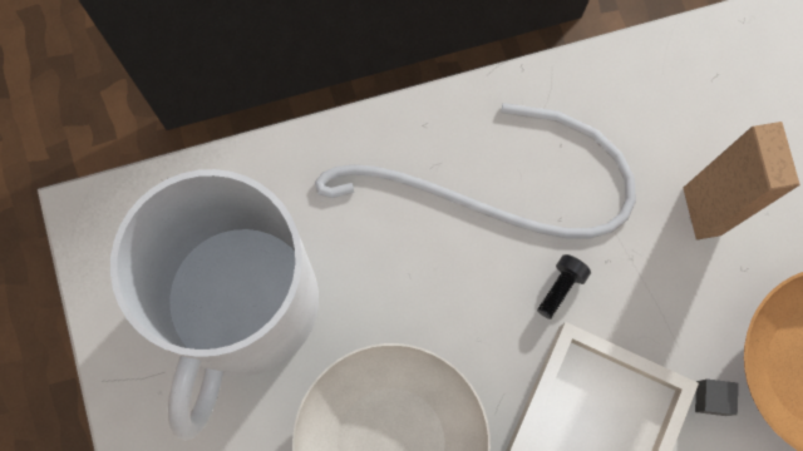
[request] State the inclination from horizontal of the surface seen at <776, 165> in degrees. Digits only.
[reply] 0
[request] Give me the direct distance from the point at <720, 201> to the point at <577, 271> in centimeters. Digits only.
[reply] 8
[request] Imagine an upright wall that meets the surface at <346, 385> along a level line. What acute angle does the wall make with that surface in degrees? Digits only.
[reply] 46
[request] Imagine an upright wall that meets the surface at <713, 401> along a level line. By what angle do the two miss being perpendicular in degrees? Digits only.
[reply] 0
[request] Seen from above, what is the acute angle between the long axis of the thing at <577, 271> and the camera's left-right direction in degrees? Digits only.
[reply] 56
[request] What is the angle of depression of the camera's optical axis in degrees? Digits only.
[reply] 76
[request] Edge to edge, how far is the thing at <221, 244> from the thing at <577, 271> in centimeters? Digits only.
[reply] 12
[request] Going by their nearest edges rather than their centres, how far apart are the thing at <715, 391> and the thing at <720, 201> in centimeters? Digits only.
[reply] 8
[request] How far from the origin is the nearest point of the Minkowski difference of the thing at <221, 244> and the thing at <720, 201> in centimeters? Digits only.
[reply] 22
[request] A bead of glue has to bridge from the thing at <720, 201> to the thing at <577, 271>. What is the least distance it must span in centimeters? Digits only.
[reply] 7
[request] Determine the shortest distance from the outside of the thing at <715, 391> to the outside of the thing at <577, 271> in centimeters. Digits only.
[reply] 8
